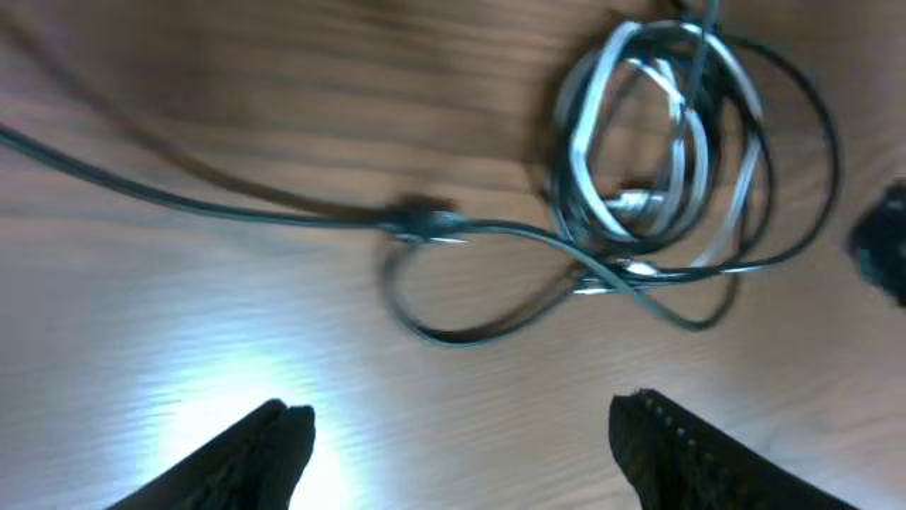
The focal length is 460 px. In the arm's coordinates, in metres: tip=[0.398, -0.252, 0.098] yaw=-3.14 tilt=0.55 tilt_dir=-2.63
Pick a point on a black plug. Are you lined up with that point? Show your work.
Black plug: at (423, 224)
Going straight down, the gripper lands at: (330, 292)
Offset right in the picture ~ 0.040 m
Offset up in the picture ~ 0.026 m
Picture right, in the arm's axes = (cos(yaw), sin(yaw)) = (cos(-3.14), sin(-3.14)) = (-1.000, -0.002)
Picture up, in the arm's axes = (-sin(yaw), cos(yaw)) = (0.002, -1.000)
Move = offset right * picture right + offset up * picture up = 0.040 * (-1.000, -0.002) + 0.026 * (0.002, -1.000) = (-0.040, -0.026) m
New position = tip + move = (0.398, -0.252) + (-0.040, -0.026) = (0.358, -0.278) m
Length of the move = sqrt((-0.040)**2 + (-0.026)**2) = 0.048 m
Lined up (within 0.02 m)? 0.048 >= 0.02, so no
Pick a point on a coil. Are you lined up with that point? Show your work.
Coil: at (666, 156)
Going straight down, the gripper lands at: (330, 292)
Offset right in the picture ~ 0.189 m
Offset up in the picture ~ 0.058 m
Picture right, in the arm's axes = (cos(yaw), sin(yaw)) = (cos(-3.14), sin(-3.14)) = (-1.000, -0.002)
Picture up, in the arm's axes = (-sin(yaw), cos(yaw)) = (0.002, -1.000)
Move = offset right * picture right + offset up * picture up = 0.189 * (-1.000, -0.002) + 0.058 * (0.002, -1.000) = (-0.189, -0.058) m
New position = tip + move = (0.398, -0.252) + (-0.189, -0.058) = (0.209, -0.310) m
Length of the move = sqrt((-0.189)**2 + (-0.058)**2) = 0.198 m
Lined up (within 0.02 m)? 0.198 >= 0.02, so no
